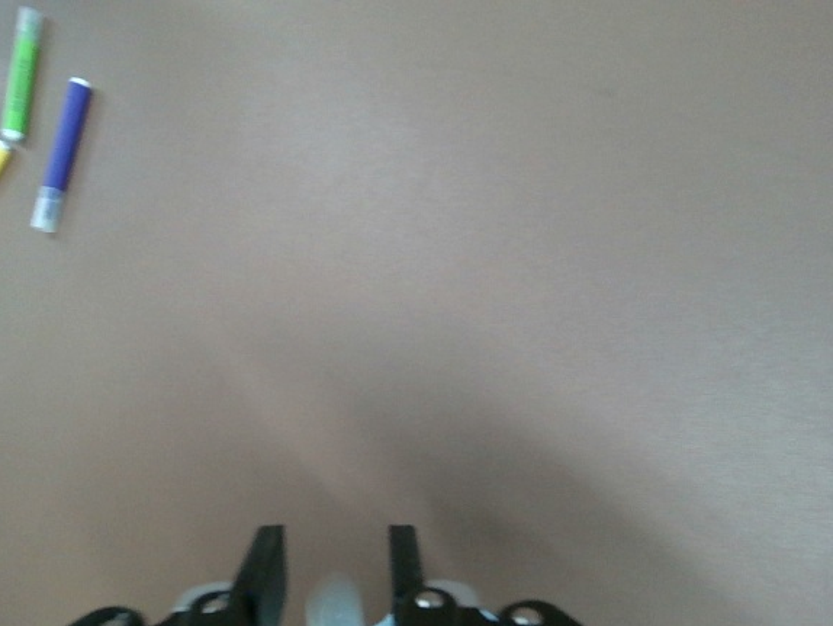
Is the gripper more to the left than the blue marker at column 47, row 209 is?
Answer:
No.
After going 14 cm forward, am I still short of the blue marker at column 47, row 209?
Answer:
Yes.
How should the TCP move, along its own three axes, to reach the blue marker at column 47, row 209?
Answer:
Left: 25.5 cm, up: 14.1 cm, forward: 31.8 cm.
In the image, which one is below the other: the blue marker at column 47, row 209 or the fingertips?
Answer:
The fingertips.
